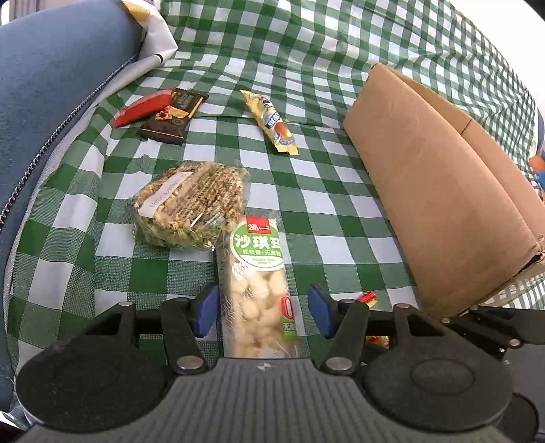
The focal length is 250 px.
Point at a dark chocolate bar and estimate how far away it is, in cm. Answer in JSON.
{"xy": [166, 113], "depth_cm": 26.0}
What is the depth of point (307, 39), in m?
0.429
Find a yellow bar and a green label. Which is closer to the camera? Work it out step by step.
Yellow bar: at (273, 122), depth ≈ 29.8 cm
Green label: at (258, 245), depth ≈ 16.3 cm
Depths: 16.3 < 29.8
Closer to the camera: green label
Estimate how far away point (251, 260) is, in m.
0.152
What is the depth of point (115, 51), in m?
0.263
